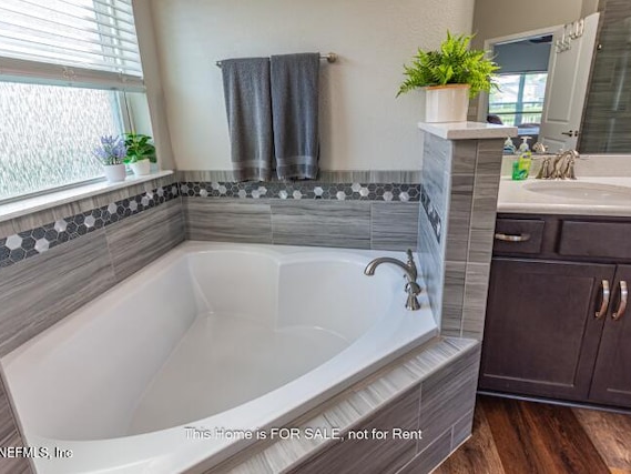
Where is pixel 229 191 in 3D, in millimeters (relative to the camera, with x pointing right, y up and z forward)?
(-486, 255, 2145)

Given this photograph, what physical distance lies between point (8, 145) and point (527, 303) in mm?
2016

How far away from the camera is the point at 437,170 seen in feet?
4.77

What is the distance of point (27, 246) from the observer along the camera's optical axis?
1.27 meters

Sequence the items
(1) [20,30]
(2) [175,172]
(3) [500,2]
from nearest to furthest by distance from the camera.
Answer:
(1) [20,30] → (3) [500,2] → (2) [175,172]

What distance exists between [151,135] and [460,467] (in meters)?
2.04

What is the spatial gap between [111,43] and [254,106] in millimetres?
694

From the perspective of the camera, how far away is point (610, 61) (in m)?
1.80

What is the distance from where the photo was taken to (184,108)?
2.06 meters

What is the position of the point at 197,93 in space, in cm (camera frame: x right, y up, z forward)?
(-62, 76, 202)

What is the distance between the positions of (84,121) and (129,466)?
1464 millimetres

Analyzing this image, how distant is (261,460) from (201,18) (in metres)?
1.93

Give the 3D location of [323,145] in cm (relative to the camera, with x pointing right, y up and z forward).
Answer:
(4, 46, 196)

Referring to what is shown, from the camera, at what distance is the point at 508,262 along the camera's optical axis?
1.47m

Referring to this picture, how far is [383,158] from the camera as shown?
193 cm

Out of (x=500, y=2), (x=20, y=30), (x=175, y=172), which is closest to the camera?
(x=20, y=30)

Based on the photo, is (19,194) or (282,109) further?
(282,109)

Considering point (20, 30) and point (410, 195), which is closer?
point (20, 30)

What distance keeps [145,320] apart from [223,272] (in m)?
0.51

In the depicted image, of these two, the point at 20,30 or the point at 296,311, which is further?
the point at 296,311

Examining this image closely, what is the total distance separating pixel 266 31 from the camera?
1844 millimetres

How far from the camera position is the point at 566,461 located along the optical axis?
1.45 metres

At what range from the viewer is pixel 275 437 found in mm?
980
